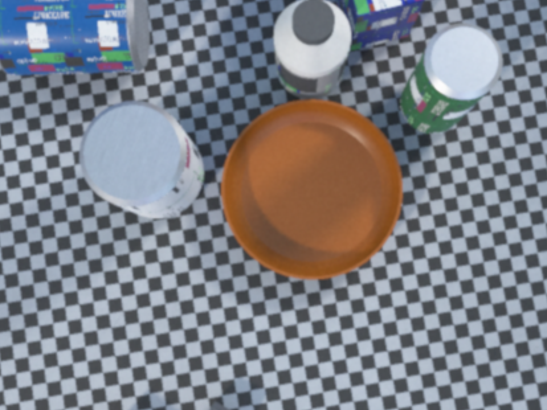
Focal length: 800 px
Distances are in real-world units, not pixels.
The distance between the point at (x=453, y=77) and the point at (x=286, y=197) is 7 inches.
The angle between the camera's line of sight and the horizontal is 84 deg.
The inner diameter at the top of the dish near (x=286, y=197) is 5 inches.
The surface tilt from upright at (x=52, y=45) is 49 deg.
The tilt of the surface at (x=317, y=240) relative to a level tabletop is 0 deg.
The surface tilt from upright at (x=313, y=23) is 90 deg.
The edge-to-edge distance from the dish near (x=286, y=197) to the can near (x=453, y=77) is 1 inch.
